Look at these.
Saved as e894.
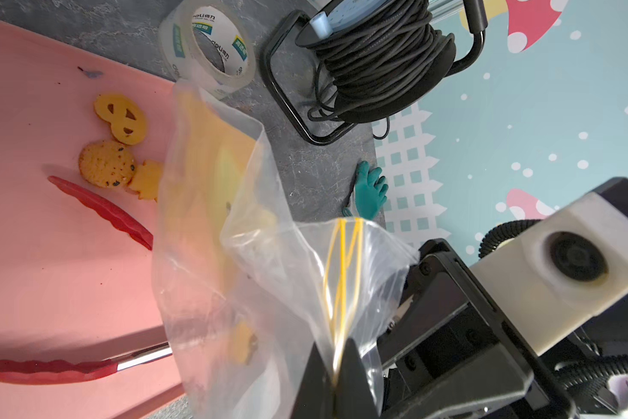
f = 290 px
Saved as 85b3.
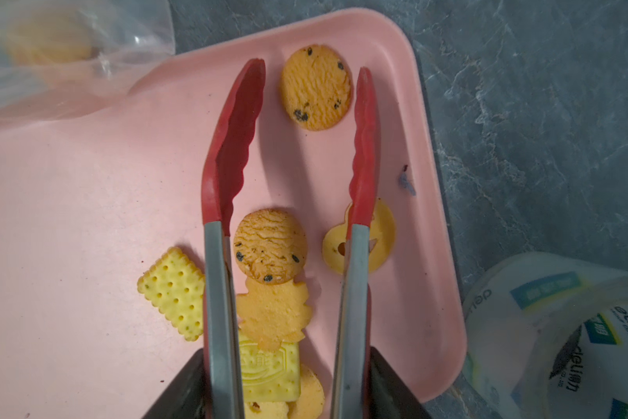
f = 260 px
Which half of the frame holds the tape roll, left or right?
Right.
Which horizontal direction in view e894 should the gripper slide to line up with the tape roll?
Left.
